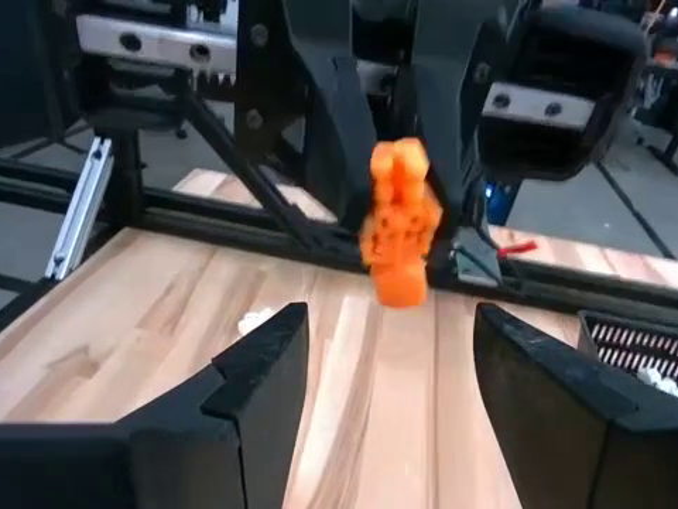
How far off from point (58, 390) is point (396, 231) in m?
0.37

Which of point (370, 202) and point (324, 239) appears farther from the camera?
point (324, 239)

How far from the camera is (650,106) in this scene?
400.3 centimetres

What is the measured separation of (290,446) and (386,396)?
31.5 cm

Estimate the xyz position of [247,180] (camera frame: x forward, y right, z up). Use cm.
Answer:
(49.9, -9.7, 8.0)

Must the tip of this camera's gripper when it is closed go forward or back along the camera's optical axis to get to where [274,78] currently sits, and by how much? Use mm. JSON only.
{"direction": "forward", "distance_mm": 23}

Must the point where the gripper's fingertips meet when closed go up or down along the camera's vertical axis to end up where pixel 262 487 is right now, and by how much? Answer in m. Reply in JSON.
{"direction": "down", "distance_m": 0.017}

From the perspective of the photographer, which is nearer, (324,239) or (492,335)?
(492,335)

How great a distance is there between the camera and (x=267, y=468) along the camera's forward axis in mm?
72

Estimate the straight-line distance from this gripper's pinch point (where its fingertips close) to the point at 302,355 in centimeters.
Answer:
2.6

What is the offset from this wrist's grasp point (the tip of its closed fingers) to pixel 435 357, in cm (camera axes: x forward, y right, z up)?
(32.6, 7.8, -8.0)

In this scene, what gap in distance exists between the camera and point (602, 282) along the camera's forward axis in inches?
21.59

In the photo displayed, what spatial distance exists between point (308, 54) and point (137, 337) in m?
0.37

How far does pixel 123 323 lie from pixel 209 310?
0.08m

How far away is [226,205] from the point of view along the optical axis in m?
0.59

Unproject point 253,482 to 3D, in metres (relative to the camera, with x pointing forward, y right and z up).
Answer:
(0.065, -0.012, -0.032)

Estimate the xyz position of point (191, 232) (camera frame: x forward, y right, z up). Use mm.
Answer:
(551, -174, 26)

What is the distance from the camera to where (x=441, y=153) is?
9.5 cm

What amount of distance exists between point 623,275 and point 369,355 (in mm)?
397

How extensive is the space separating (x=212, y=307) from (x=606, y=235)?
2563mm

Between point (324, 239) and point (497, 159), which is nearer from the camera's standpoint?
point (497, 159)

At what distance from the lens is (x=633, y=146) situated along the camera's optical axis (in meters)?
4.09

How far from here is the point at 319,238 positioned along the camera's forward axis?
53.4 cm

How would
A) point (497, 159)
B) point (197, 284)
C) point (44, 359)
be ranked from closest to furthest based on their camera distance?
point (497, 159), point (44, 359), point (197, 284)

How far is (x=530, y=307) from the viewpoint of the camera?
51.8 cm

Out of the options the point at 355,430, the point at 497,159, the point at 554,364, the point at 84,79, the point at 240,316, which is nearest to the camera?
the point at 554,364

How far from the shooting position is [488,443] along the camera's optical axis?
360mm
